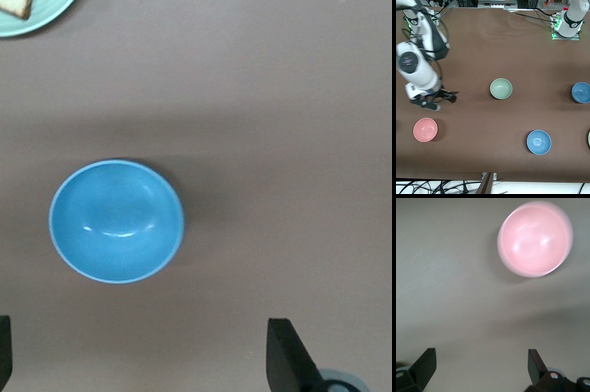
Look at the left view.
To be level with the blue bowl located at <116, 222>, the gripper must still advance 32.0 centimetres.
With respect to the gripper tips, the lateral displacement of the blue bowl located at <116, 222> is 4.9 centimetres to the left.
